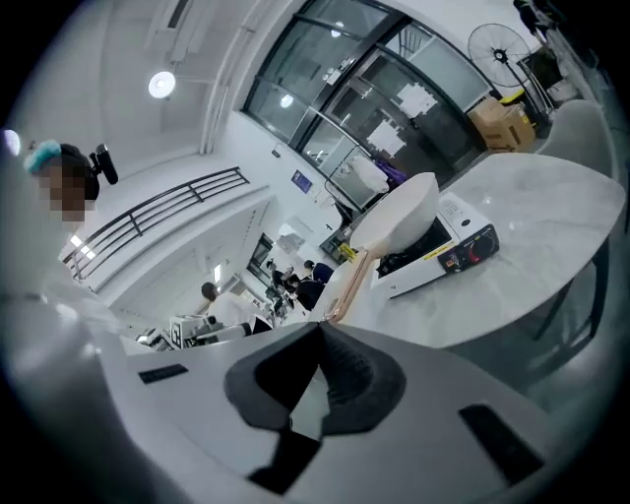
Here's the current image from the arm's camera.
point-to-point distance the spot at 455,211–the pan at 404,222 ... 0.6 ft
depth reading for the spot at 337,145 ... 8.2 ft
